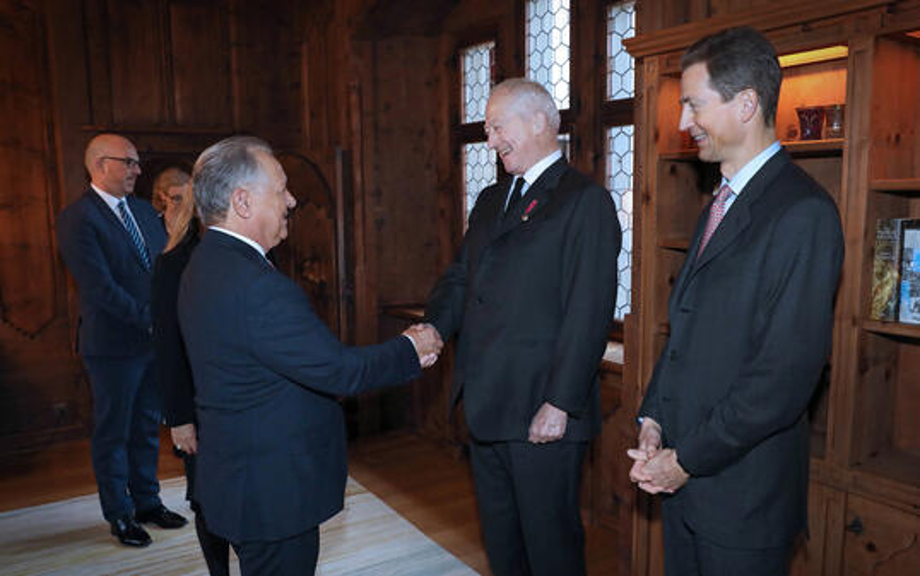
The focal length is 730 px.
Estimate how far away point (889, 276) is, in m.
2.123
